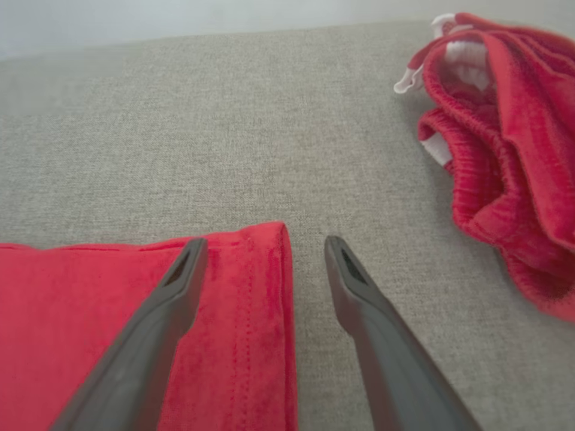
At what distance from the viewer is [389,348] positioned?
0.067 metres

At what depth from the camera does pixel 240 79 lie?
184 millimetres

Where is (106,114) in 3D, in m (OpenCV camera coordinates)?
(-0.104, -0.058, 0.163)

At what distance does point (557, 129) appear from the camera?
100 millimetres

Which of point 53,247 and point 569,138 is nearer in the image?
point 569,138

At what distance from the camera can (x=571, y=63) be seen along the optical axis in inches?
3.78

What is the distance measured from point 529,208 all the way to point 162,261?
0.130m

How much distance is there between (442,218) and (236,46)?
0.175 meters

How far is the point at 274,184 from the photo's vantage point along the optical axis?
14.0 cm

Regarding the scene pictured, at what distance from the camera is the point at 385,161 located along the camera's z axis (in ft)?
0.491

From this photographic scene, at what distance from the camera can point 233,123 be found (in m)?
0.161

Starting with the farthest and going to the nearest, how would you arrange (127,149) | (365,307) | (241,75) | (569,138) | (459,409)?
(241,75)
(127,149)
(569,138)
(365,307)
(459,409)

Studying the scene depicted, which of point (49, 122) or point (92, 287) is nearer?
point (92, 287)

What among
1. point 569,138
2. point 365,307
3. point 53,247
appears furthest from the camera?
point 53,247

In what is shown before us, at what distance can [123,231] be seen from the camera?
4.89 inches

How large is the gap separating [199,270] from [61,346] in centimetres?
5.9

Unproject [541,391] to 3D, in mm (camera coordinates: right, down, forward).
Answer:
(89, 62, 103)

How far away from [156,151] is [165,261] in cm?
6.6

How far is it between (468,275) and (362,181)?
59 mm

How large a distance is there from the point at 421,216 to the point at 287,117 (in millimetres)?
87

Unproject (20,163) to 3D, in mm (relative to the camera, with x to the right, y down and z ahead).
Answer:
(-137, -27, 142)

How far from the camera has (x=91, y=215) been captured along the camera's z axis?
0.419 feet

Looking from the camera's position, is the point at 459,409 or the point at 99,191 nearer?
the point at 459,409
